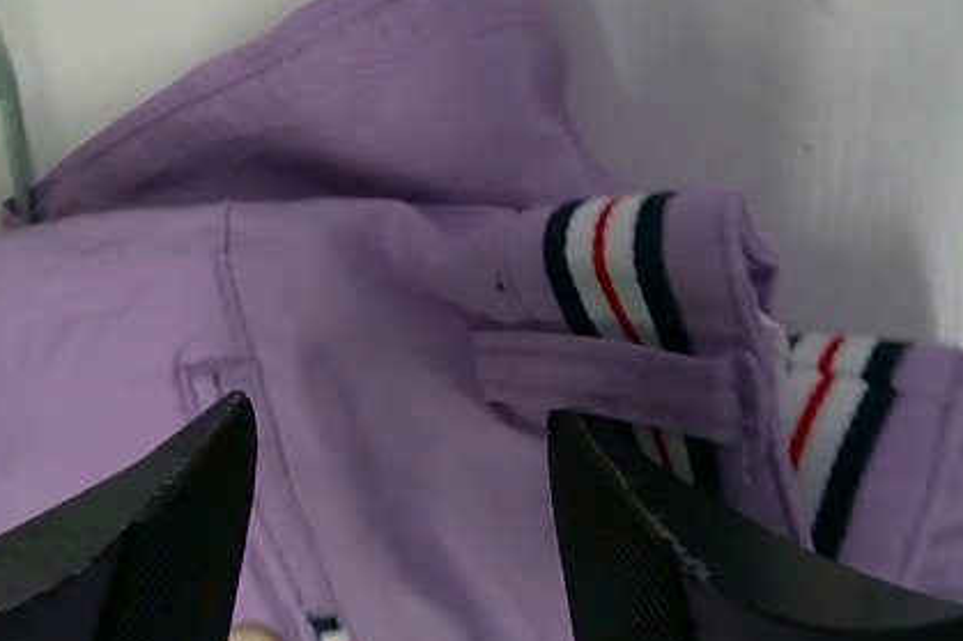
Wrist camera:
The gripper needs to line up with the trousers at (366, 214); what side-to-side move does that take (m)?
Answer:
Left by 0.006 metres.
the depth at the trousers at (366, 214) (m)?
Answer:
0.164 metres.
